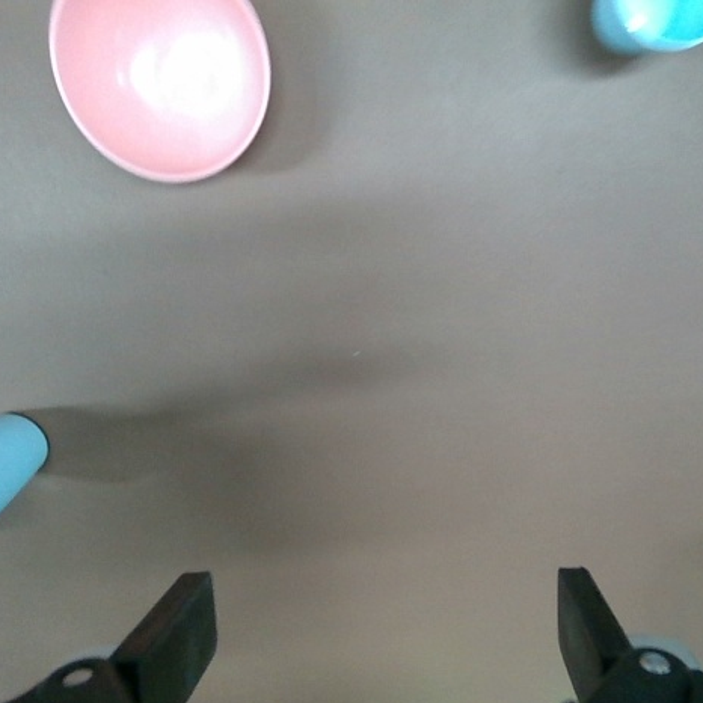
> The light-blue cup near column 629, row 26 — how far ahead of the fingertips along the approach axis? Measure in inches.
8.6 inches
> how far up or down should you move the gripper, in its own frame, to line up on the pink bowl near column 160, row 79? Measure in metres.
up: 0.227 metres
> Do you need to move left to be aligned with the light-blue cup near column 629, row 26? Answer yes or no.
no
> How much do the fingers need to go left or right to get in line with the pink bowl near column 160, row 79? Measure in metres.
left: 0.170 metres
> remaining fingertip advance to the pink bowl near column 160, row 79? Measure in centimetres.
26.3 centimetres
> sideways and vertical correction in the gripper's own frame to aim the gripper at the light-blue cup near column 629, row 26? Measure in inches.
right: 5.4 inches, then up: 9.6 inches
